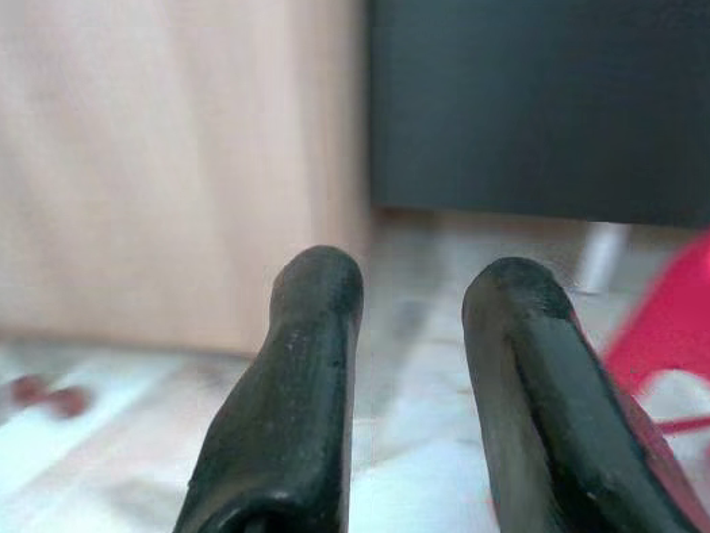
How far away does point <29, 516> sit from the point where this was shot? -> 67.7 centimetres
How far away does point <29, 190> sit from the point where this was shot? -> 59.9 centimetres
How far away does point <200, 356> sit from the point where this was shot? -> 83.6 centimetres
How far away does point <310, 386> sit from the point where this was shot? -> 6.3 centimetres
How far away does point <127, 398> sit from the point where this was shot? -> 80.4 centimetres
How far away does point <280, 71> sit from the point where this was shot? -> 45.7 centimetres
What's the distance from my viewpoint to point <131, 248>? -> 63.7 centimetres
